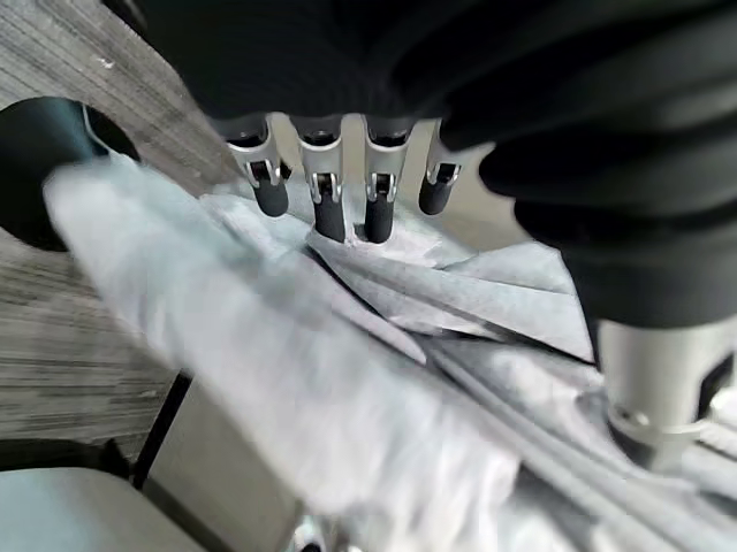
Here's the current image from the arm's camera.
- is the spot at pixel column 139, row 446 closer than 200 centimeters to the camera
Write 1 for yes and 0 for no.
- 1
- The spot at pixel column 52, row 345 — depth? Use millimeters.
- 634 millimeters
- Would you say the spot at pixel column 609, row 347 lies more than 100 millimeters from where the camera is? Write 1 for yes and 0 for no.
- 0
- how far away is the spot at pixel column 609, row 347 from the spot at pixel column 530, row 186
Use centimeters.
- 5 centimeters
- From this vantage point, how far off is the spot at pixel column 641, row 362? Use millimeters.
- 89 millimeters
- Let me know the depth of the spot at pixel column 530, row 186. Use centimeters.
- 6 centimeters
